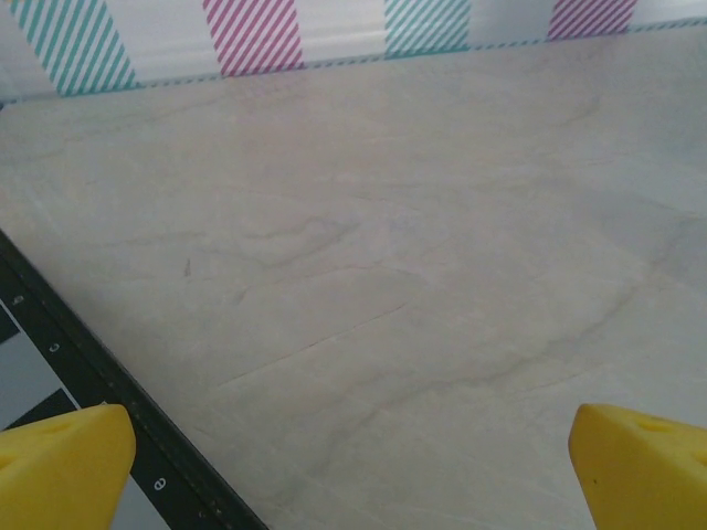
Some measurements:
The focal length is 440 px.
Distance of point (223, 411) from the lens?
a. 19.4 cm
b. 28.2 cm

a. 19.4 cm

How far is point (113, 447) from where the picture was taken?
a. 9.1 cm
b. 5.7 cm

a. 9.1 cm

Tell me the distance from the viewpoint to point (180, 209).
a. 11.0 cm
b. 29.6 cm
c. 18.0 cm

b. 29.6 cm

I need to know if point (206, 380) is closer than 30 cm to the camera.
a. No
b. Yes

b. Yes

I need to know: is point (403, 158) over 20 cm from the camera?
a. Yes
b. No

a. Yes

